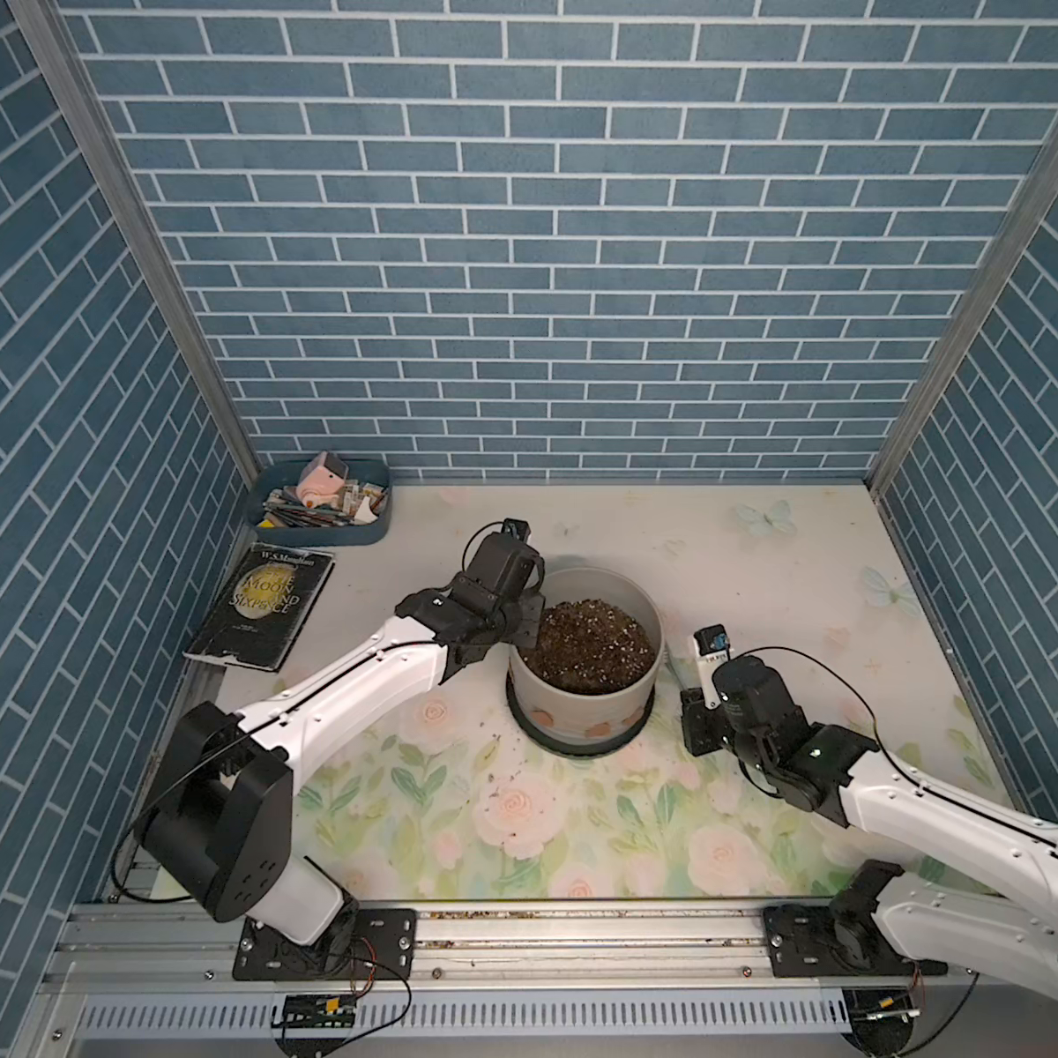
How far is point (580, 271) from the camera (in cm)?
95.1
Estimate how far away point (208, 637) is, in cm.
99.5
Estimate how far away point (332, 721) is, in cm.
48.7
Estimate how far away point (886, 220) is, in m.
0.898
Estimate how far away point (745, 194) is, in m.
0.864
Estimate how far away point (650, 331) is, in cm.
102.5
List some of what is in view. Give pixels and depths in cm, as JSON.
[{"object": "black Moon and Sixpence book", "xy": [257, 616], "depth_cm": 102.5}, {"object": "teal plastic storage bin", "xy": [362, 515], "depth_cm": 111.4}, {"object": "aluminium base rail", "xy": [480, 983], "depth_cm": 73.1}, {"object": "green circuit board", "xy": [302, 1011], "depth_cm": 73.3}]
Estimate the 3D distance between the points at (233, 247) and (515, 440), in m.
0.527
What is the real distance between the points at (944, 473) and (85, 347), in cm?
127.3
